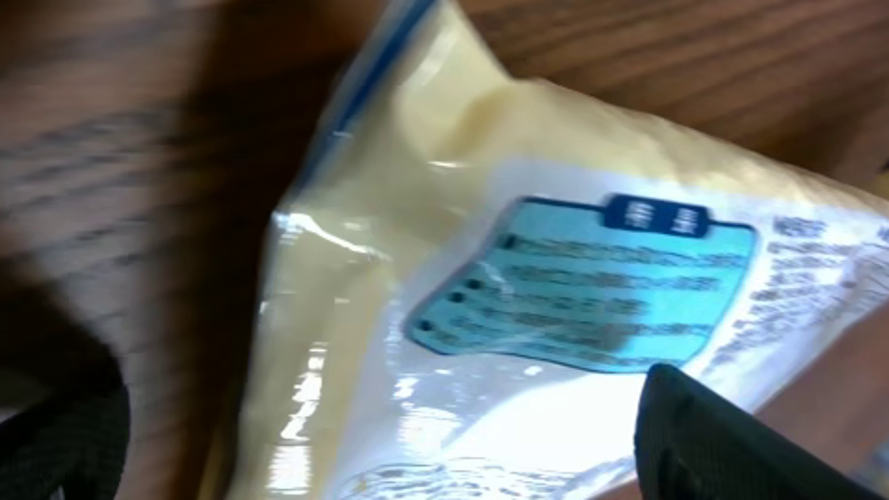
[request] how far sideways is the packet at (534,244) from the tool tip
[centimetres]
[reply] 2.3 to the right
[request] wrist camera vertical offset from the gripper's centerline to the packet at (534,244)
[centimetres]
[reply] 3.0 up
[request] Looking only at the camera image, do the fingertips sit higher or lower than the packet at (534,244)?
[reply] lower
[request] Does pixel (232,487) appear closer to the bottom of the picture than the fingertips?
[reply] yes
